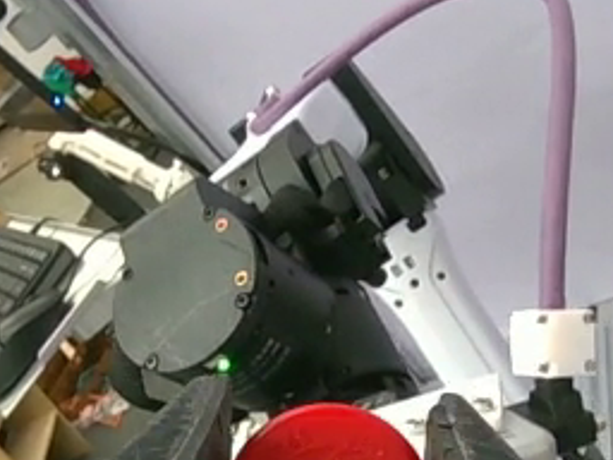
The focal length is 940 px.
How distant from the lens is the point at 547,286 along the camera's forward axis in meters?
0.261

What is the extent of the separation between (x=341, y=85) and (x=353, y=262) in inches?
9.53

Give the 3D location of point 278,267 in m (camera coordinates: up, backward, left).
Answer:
(-0.012, -0.295, 0.008)

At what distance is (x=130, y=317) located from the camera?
30.3 centimetres

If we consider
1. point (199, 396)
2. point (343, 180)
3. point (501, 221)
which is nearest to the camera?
point (199, 396)

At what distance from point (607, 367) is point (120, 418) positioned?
273.8cm

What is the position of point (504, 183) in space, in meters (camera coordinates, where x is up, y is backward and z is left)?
(0.043, -0.874, -0.185)

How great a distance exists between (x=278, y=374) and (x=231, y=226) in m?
0.050

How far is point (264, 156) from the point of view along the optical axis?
0.398 meters

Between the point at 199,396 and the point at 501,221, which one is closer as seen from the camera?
the point at 199,396

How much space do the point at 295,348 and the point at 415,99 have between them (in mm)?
572

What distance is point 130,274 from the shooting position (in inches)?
12.35

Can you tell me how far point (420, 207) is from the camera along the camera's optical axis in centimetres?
61.1

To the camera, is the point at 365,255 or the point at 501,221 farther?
the point at 501,221

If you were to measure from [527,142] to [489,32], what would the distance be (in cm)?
11.2

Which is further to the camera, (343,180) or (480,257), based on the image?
(480,257)

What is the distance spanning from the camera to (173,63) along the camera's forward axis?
0.875 metres

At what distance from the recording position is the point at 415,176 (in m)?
0.610

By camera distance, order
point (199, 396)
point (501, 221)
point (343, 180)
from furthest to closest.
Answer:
point (501, 221), point (343, 180), point (199, 396)

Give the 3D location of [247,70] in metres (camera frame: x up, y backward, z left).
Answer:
(0.143, -0.863, 0.052)

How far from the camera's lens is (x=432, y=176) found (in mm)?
623

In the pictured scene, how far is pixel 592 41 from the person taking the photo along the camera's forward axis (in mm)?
770

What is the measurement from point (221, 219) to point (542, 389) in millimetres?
114
